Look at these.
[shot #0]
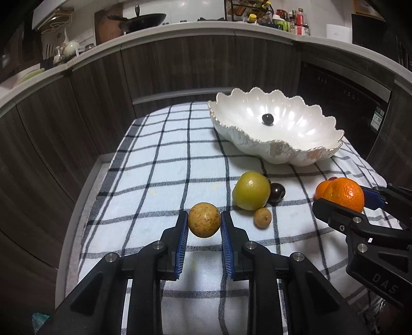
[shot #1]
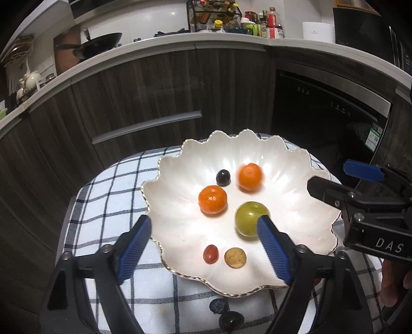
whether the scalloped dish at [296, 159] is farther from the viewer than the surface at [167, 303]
yes
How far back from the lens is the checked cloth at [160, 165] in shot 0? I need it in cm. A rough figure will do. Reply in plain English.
Depth: 26 cm.
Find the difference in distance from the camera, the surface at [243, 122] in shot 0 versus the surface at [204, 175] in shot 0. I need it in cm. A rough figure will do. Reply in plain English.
Just about 10 cm.
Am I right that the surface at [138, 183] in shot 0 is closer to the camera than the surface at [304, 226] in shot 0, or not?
no
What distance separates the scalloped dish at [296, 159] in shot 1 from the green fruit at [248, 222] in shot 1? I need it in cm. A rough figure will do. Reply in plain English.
They're about 16 cm apart.
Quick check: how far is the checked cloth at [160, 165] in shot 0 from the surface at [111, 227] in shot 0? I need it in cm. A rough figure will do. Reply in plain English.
It's about 13 cm.
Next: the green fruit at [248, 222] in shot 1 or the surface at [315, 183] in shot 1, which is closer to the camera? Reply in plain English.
That's the surface at [315, 183] in shot 1.
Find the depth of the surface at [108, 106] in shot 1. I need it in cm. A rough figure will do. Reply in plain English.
57 cm or so.
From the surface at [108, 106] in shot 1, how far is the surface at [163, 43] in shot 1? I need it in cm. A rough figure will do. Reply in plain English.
Looks like 37 cm.
